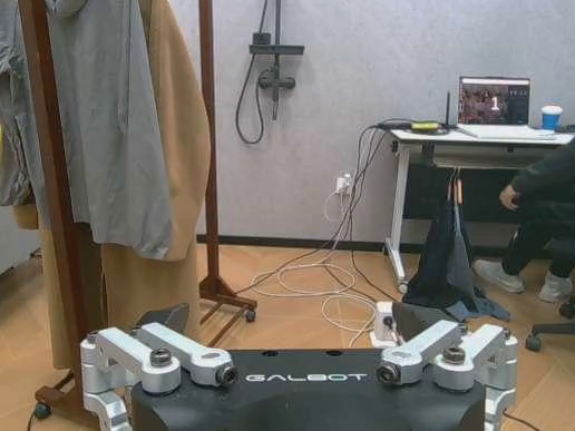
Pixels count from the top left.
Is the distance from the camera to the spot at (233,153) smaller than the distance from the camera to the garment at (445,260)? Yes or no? no
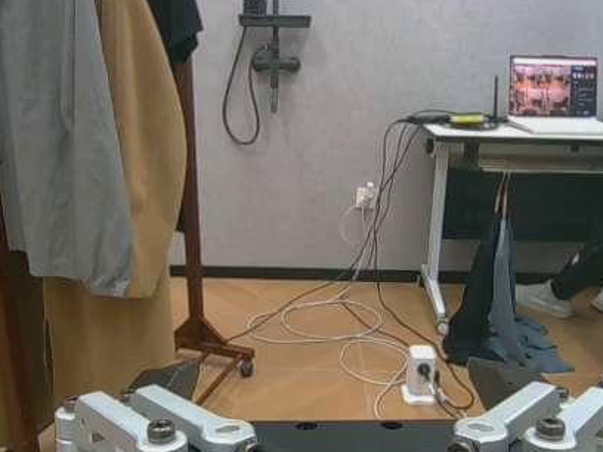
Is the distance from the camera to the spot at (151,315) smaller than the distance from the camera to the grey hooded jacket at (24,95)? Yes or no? no
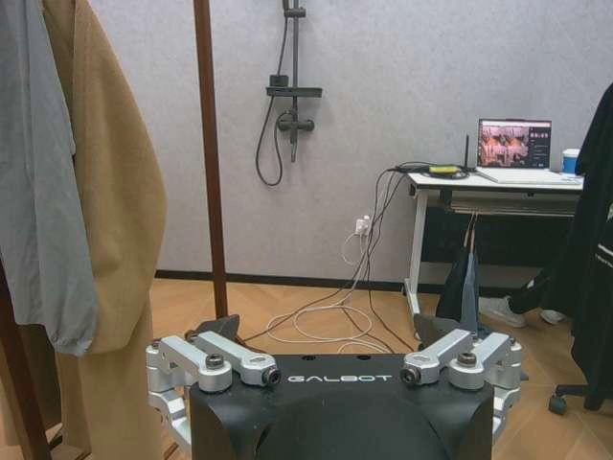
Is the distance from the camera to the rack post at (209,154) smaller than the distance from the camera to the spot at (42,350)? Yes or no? no
